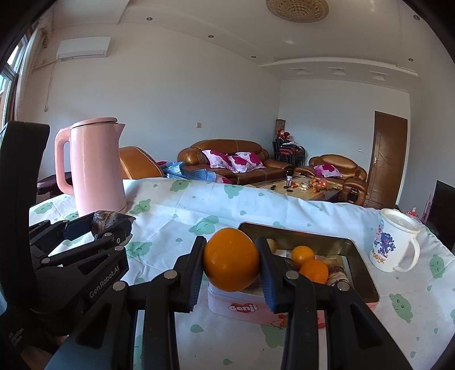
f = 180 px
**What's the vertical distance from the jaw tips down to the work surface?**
10.5 cm

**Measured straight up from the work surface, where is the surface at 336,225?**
2.4 cm

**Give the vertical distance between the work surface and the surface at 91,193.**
7.3 cm

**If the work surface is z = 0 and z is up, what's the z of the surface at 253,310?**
2.5 cm

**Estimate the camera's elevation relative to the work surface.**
18.4 cm

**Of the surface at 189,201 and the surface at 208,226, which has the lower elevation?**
the surface at 208,226

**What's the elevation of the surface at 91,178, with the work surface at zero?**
10.4 cm

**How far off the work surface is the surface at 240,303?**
3.3 cm

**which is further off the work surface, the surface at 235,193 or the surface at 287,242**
the surface at 235,193

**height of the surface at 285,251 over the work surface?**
0.0 cm

